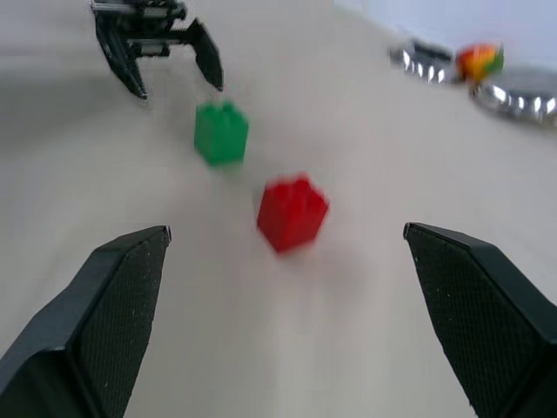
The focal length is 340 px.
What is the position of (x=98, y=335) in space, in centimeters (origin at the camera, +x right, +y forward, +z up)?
(-3.1, 6.1, -2.3)

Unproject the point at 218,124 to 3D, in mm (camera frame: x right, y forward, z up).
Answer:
(-39, 246, 59)

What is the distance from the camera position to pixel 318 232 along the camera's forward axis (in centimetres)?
24.8

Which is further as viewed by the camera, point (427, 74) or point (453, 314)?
point (427, 74)

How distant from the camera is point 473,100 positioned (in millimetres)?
511

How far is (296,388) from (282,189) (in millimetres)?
109

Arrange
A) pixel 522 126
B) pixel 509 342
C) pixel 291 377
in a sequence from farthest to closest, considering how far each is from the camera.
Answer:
pixel 522 126 → pixel 291 377 → pixel 509 342

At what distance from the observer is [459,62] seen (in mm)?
574

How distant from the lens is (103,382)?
62 millimetres

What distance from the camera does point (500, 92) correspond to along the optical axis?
0.492 m

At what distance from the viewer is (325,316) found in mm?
199

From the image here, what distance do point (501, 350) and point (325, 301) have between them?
14.7cm

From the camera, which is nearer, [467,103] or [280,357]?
[280,357]

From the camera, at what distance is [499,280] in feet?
0.215

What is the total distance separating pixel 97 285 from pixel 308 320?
0.150 metres

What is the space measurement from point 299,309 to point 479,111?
44.3 cm

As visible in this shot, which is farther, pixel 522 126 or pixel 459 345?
pixel 522 126

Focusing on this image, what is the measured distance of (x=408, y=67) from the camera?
1.841 ft

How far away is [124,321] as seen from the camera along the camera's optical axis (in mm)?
71

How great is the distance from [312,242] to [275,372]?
0.308 ft

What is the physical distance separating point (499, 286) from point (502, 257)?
0.42 inches

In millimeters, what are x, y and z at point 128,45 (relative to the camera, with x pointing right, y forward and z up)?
(-114, 269, 128)

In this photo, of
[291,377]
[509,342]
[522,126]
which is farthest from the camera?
[522,126]
